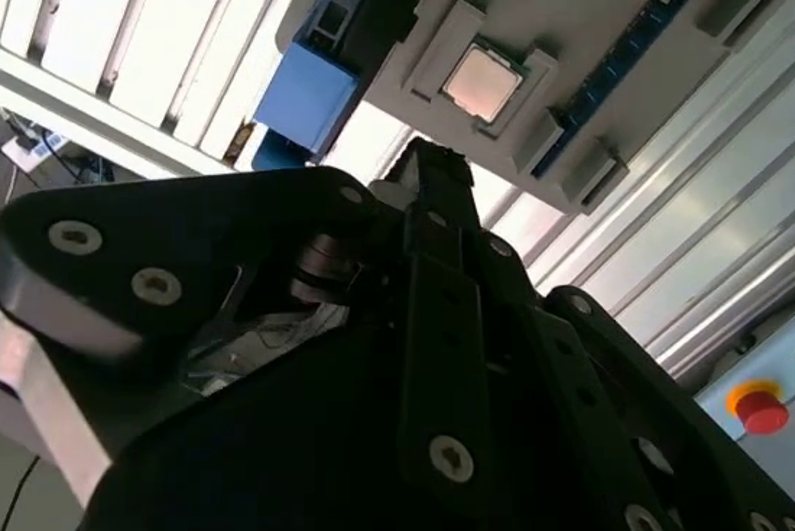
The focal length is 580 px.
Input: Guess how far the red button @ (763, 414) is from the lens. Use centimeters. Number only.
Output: 37.5
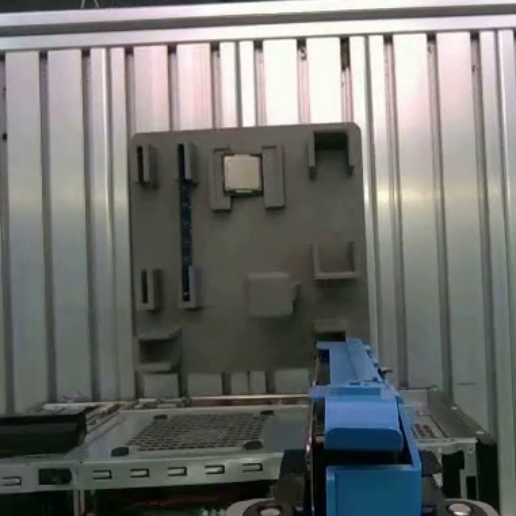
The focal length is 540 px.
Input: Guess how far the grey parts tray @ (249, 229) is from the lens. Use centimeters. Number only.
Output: 48.0
